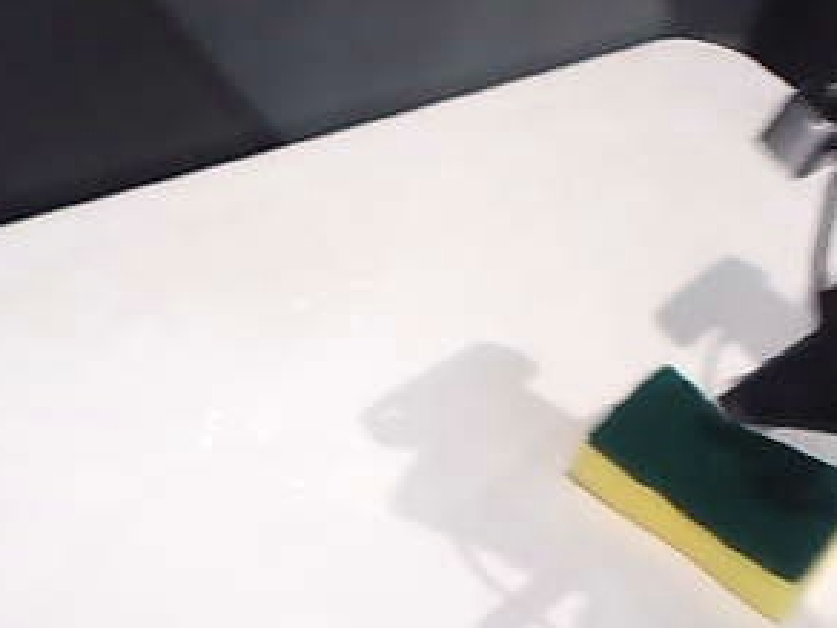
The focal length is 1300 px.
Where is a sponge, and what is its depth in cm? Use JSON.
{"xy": [755, 511], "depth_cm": 53.5}
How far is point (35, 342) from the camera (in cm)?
57.6
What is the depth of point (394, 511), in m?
0.538
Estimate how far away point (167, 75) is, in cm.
64.3
